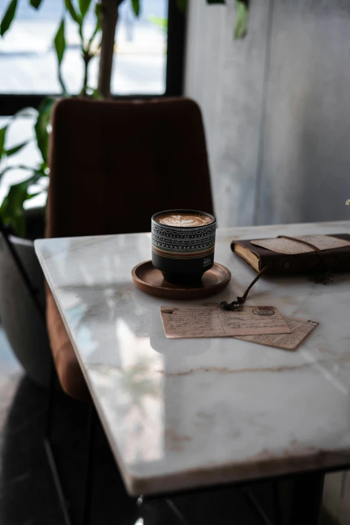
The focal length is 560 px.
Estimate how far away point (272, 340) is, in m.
0.723
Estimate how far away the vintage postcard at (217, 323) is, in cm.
76.5
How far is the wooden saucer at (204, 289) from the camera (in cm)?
88.2
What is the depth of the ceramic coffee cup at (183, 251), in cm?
86.9
